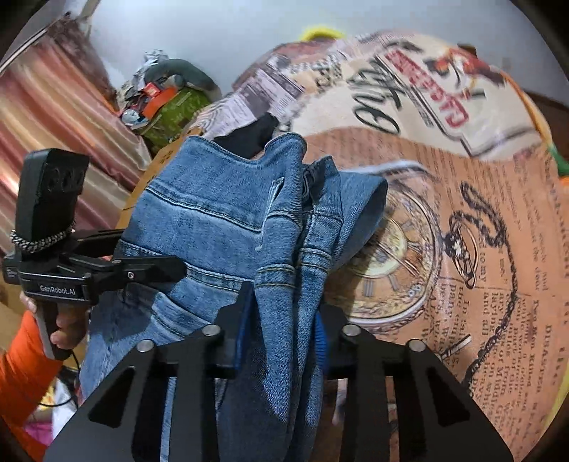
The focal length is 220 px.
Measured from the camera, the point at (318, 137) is 24 centimetres away.
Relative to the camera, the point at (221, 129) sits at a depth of 54 centimetres.
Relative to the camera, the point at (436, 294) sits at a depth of 12 centimetres.
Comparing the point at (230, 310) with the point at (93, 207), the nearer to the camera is the point at (230, 310).
